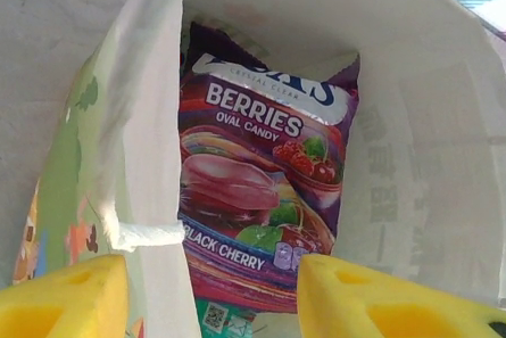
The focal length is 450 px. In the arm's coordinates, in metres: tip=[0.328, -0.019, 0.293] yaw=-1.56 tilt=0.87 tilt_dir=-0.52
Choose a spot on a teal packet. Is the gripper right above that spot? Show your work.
Teal packet: pixel (234, 335)
Spot straight below the gripper: (15, 246)
Gap right in the image: about 0.082 m
Gap up in the image: about -0.041 m
Image right, in the arm's axes = (cos(yaw), sin(yaw)) = (cos(-1.56), sin(-1.56)) = (0.011, -1.000)
Image up, in the arm's axes = (-sin(yaw), cos(yaw)) = (1.000, 0.011)
Move = gap right * image right + gap up * image up = 0.082 * (0.011, -1.000) + (-0.041) * (1.000, 0.011) = (-0.040, -0.082) m
Goal = tip + move = (0.328, -0.019) + (-0.040, -0.082) = (0.288, -0.101) m
Length of the move = sqrt((-0.040)^2 + (-0.082)^2) = 0.091 m
Lined up (within 0.02 m)? 0.091 >= 0.02, so no
